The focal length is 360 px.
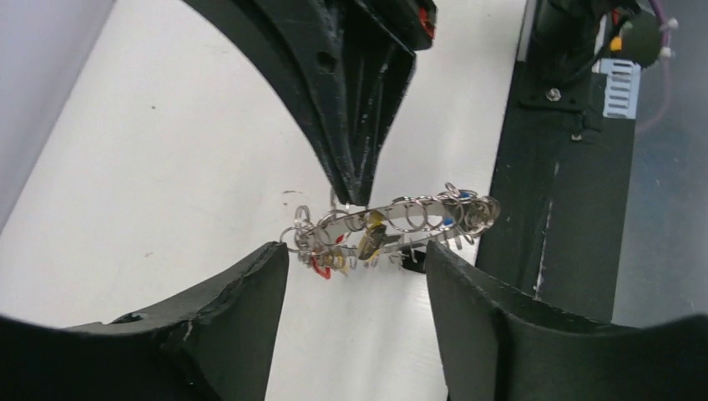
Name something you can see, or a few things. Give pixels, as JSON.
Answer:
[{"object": "keyring", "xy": [402, 219]}]

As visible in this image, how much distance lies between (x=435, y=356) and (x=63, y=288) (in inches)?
20.28

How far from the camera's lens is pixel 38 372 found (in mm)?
40

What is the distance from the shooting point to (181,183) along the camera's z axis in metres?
0.502

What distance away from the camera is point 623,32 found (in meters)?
0.405

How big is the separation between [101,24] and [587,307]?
0.833m

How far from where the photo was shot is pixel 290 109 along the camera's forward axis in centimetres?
16.2

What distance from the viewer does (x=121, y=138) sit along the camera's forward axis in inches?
21.62

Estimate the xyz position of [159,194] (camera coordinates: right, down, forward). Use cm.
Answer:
(-28.1, -1.4, 50.7)

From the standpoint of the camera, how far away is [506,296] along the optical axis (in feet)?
0.291

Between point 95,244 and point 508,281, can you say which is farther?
point 95,244

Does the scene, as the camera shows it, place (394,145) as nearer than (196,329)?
No

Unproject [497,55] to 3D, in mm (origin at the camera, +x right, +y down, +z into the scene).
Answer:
(166, -178, 433)

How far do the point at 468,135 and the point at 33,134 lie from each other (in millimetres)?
659

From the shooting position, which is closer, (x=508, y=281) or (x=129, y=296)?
(x=508, y=281)

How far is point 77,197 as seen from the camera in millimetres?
541

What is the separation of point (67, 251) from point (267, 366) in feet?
1.836

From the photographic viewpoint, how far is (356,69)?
0.537 ft
